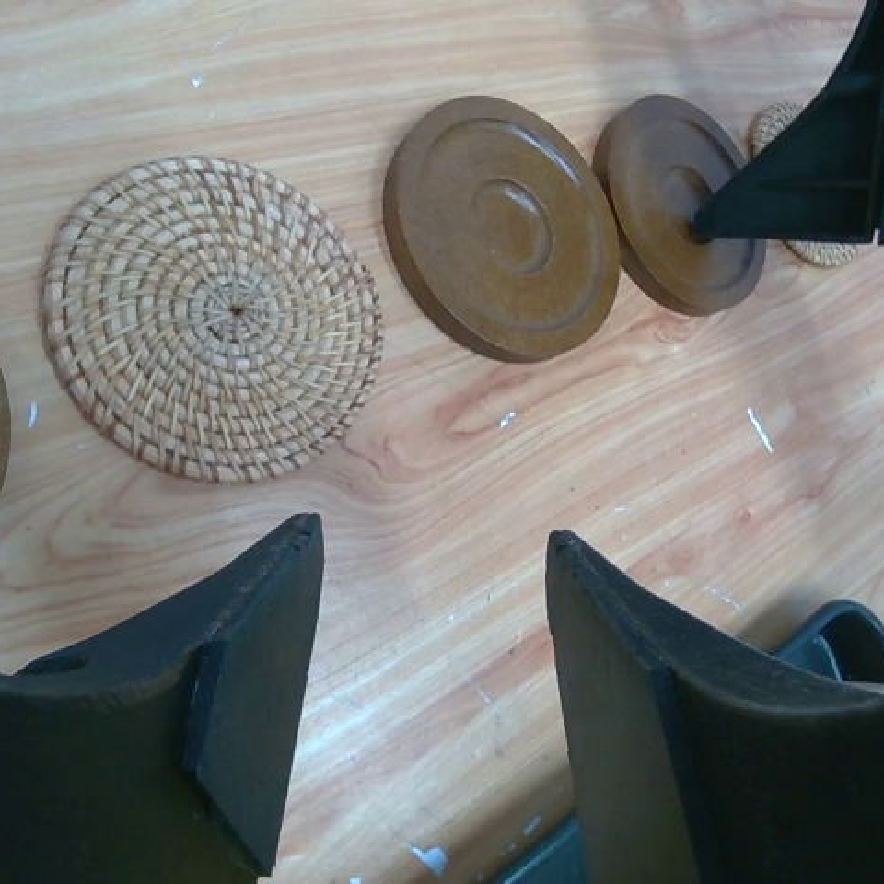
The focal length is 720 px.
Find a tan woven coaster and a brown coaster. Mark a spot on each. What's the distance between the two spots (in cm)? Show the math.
Tan woven coaster: pixel (212, 317), depth ≈ 22.8 cm
Brown coaster: pixel (500, 221), depth ≈ 28.9 cm
Difference in the image plane ≈ 10.9 cm
Depth difference = 28.9 − 22.8 = 6.1 cm
Straight-line distance = √(difference in the image plane² + depth difference²) = √(10.9² + 6.1²) = 12.5 cm
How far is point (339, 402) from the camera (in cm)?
24.6
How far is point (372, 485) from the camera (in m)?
0.253
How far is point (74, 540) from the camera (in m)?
0.203
